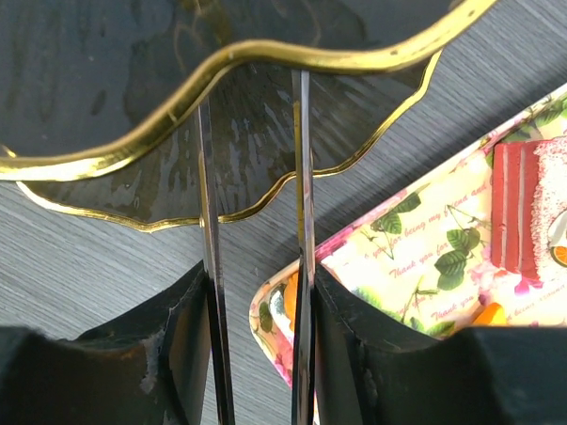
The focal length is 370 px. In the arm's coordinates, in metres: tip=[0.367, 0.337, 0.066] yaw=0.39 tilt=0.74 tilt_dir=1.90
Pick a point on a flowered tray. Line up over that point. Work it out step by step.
Flowered tray: at (423, 240)
Spot straight below the gripper: (257, 247)
Gap right in the picture ≈ 0.089 m
Gap up in the picture ≈ 0.004 m
Picture right, in the arm's axes = (cos(yaw), sin(yaw)) = (cos(0.39), sin(0.39)) = (0.925, 0.380)
Picture up, in the arm's axes = (-sin(yaw), cos(yaw)) = (-0.380, 0.925)
Move = gap right × picture right + gap up × picture up = 0.089 × (0.925, 0.380) + 0.004 × (-0.380, 0.925) = (0.081, 0.038) m
New position = tip + move = (0.367, 0.337) + (0.081, 0.038) = (0.448, 0.375) m
Length of the move = √(0.081² + 0.038²) = 0.089 m
Already lined up (within 0.02 m)? 0.089 ≥ 0.02, so no
